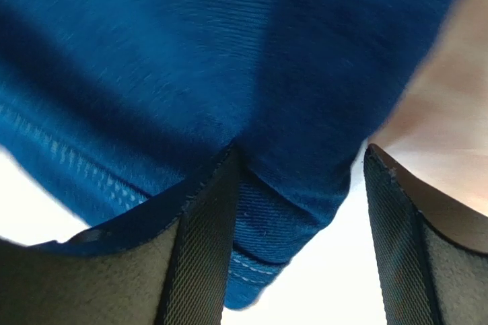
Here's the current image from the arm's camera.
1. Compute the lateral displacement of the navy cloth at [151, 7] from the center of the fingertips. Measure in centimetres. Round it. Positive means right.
-5
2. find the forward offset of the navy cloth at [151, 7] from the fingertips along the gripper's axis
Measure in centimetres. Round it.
3
